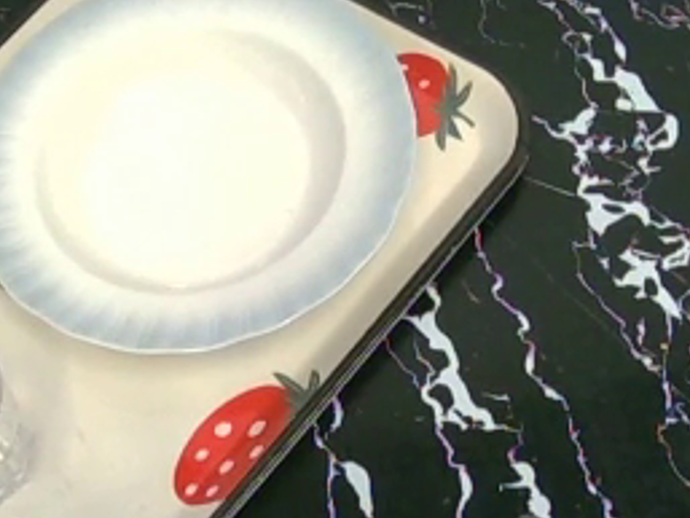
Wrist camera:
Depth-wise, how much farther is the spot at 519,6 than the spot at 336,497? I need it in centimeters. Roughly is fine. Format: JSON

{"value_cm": 13}

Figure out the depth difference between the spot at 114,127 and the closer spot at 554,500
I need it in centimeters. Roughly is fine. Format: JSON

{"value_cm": 7}

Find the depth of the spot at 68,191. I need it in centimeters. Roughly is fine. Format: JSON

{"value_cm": 50}

